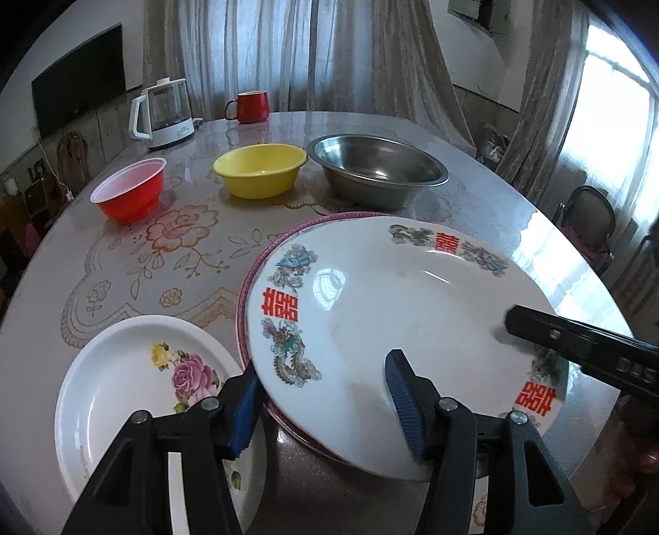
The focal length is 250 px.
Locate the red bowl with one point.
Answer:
(129, 191)

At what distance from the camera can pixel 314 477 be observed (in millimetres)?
109

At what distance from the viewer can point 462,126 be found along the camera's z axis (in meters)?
1.50

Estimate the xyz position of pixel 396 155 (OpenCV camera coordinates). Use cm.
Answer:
(10.0, -19.0, 32.1)

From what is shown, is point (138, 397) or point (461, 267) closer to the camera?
point (138, 397)

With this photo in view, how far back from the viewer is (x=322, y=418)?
0.301 feet

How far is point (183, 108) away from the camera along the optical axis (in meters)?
1.22

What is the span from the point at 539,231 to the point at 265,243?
1.452 ft

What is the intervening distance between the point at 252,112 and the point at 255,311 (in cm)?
64.4

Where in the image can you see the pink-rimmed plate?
[263, 255]

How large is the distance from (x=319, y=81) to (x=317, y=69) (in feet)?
0.32

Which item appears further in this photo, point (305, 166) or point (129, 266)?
point (305, 166)

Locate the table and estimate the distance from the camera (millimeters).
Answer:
(193, 263), 208 millimeters

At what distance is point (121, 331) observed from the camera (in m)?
0.13

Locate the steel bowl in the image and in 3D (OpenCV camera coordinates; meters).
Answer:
(377,168), at (0.072, -0.169, 0.330)

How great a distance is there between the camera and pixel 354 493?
0.338 ft

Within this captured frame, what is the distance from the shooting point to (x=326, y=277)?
16.4 cm

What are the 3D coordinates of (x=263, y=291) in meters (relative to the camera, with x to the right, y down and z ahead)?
(-0.034, 0.002, 0.131)

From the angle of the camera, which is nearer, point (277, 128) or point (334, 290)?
point (334, 290)

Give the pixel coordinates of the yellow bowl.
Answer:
[259, 168]

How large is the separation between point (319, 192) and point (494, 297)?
23.1 centimetres

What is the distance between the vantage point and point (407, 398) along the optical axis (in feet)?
0.27

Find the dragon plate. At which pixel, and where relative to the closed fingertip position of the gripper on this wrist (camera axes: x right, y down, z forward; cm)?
(395, 321), offset (4.5, -1.2, 3.0)
